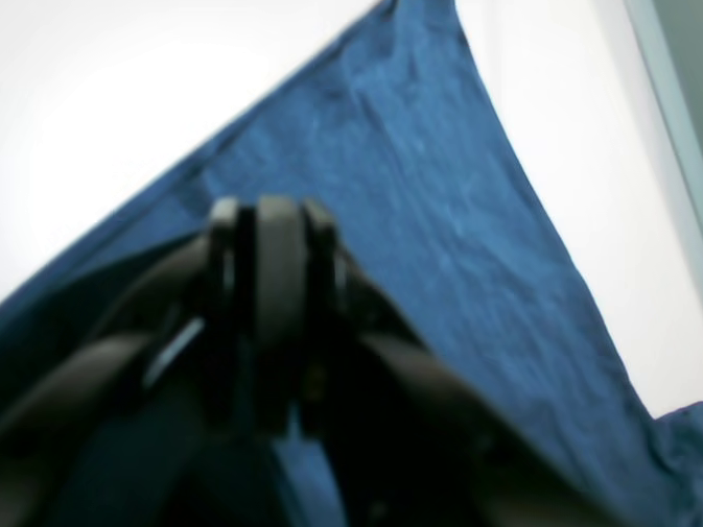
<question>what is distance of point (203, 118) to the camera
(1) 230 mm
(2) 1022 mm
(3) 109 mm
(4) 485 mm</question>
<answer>(1) 230 mm</answer>
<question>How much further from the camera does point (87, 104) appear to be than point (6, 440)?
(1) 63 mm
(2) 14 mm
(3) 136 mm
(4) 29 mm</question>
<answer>(3) 136 mm</answer>
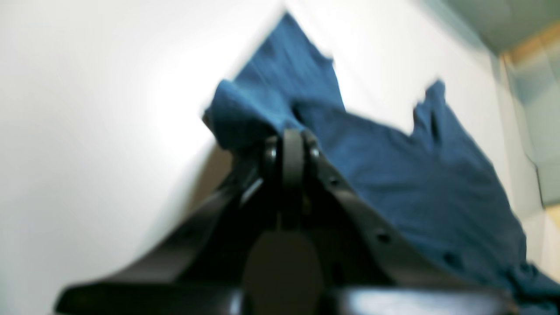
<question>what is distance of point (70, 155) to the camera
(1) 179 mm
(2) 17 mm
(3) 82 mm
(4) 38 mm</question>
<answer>(1) 179 mm</answer>
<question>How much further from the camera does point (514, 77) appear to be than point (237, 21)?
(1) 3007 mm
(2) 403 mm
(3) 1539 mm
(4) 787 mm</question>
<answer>(2) 403 mm</answer>
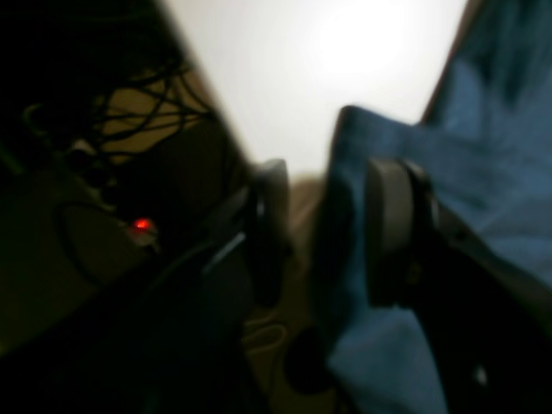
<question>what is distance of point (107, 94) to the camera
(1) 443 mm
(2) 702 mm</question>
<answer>(2) 702 mm</answer>
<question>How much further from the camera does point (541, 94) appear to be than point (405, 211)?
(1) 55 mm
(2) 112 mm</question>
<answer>(1) 55 mm</answer>
